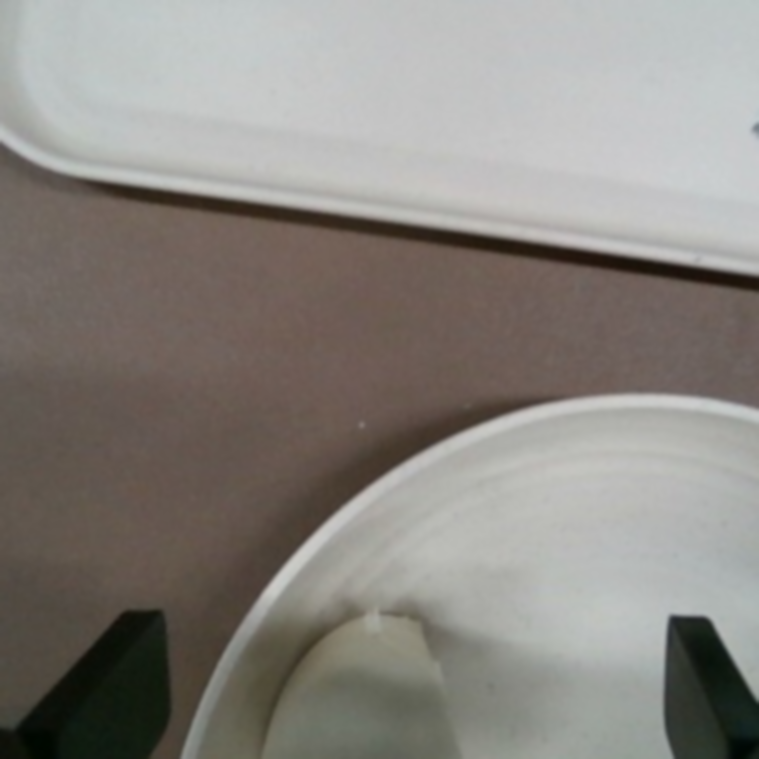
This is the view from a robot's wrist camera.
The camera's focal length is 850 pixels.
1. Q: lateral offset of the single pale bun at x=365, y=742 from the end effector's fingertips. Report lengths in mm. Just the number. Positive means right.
-9
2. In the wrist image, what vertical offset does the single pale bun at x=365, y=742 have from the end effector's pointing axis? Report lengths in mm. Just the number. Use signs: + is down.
+13
